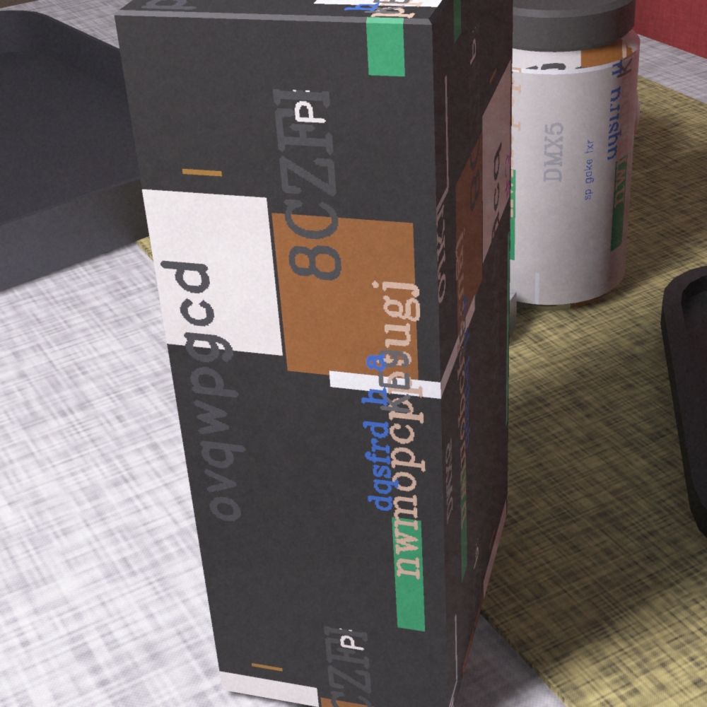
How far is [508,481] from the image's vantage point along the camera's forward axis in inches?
16.17

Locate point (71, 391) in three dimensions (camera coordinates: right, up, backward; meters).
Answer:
(-0.107, -0.014, -0.476)

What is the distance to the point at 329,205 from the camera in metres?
0.25

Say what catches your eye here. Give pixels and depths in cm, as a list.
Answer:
- jar (571, 148): 45.9 cm

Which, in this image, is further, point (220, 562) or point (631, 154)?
point (631, 154)

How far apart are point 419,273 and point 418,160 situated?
0.03 m

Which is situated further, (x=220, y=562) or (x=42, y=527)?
(x=42, y=527)

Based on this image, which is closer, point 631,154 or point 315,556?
point 315,556

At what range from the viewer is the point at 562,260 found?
19.03 inches

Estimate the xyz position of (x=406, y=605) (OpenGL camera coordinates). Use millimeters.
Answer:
(13, -61, -304)

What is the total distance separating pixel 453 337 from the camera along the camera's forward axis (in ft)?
0.91

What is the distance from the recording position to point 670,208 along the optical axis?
0.57m

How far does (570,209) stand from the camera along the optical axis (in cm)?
47.2

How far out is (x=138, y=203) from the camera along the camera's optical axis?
0.57m

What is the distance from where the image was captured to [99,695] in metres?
0.34

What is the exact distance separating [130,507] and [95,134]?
32.4cm

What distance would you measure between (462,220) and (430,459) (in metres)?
0.05

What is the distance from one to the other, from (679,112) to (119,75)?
1.045 ft
